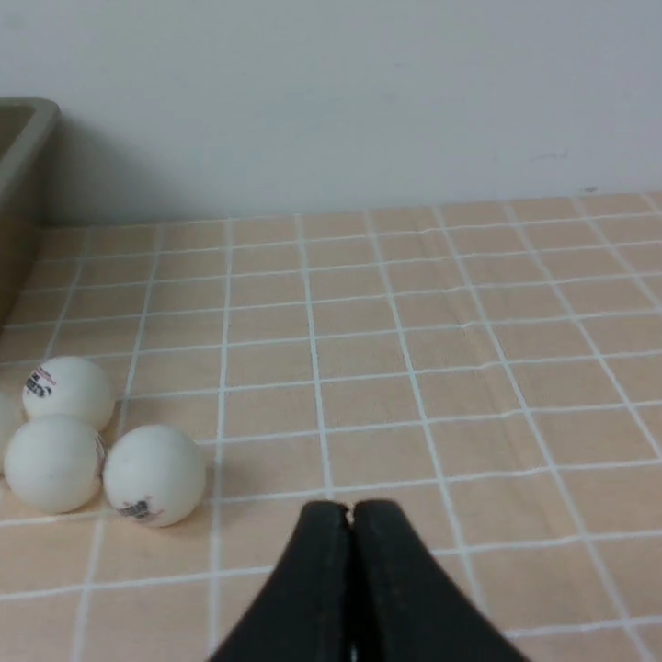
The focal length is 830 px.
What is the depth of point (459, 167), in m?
0.577
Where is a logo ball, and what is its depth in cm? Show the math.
Position in the image: (67, 390)
Edge pixels: (25, 381), (114, 400)
Apparent span = √((114 − 25)² + (400 − 381)²) = 91 px
Physical span ≈ 3.9 cm
Depth = focal length × physical span / apparent span = 830 × 3.9 / 91 = 35.6 cm
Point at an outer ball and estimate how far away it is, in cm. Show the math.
Position in the image: (155, 473)
Edge pixels: (108, 453), (202, 497)
Apparent span = √((202 − 108)² + (497 − 453)²) = 104 px
Physical span ≈ 4.1 cm
Depth = focal length × physical span / apparent span = 830 × 4.1 / 104 = 32.7 cm
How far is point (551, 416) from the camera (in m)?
0.386
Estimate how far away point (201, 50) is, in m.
0.531
